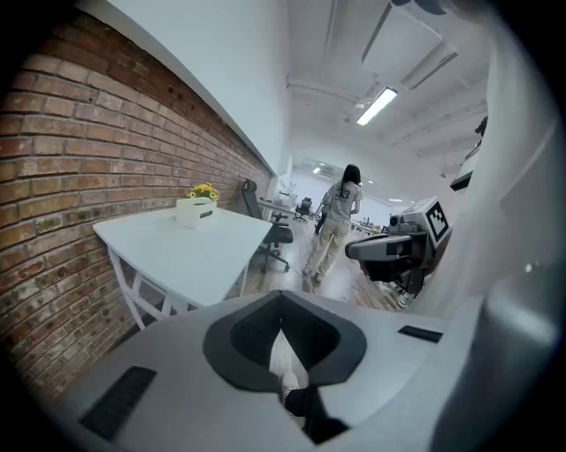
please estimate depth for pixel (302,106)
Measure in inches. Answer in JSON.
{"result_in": 94.4}
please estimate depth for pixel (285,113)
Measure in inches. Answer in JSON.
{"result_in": 81.6}
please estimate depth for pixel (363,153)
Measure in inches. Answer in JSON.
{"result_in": 125.2}
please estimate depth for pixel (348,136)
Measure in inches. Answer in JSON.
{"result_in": 118.7}
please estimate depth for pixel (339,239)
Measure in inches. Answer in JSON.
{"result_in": 65.3}
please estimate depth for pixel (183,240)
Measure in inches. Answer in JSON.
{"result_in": 15.8}
